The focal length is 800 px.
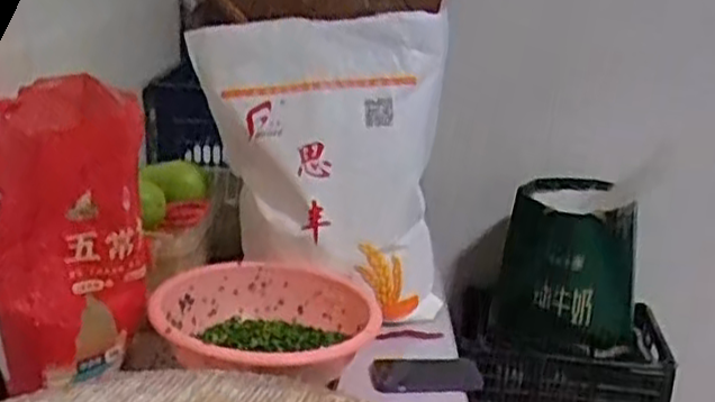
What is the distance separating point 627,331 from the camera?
6.715 feet

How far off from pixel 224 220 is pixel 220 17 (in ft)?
1.864

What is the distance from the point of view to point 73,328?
98.7 centimetres

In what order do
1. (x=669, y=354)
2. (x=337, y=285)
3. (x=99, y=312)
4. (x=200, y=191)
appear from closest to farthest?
(x=99, y=312) → (x=337, y=285) → (x=200, y=191) → (x=669, y=354)

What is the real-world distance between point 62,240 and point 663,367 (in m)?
1.464

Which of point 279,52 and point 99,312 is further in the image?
point 279,52

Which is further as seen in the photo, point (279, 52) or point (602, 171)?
point (602, 171)

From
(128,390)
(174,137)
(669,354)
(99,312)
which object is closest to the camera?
(128,390)

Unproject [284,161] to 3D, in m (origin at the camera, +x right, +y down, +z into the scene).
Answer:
(-0.110, -0.061, 1.224)

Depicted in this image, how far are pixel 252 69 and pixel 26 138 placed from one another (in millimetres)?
458

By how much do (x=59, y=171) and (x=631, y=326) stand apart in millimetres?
1531

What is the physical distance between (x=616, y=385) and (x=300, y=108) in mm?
1156

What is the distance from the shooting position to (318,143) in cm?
121.8

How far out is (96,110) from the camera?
1.049 metres

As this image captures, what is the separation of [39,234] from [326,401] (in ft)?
1.313

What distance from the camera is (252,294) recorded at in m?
1.227

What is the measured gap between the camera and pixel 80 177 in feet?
3.178

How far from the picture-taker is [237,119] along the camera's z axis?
4.158ft

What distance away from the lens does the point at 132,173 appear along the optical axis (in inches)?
39.87

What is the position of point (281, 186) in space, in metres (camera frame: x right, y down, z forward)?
(-0.117, -0.022, 1.240)

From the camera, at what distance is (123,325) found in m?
1.053

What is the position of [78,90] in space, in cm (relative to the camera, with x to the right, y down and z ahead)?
(-36.0, -14.3, 104.7)
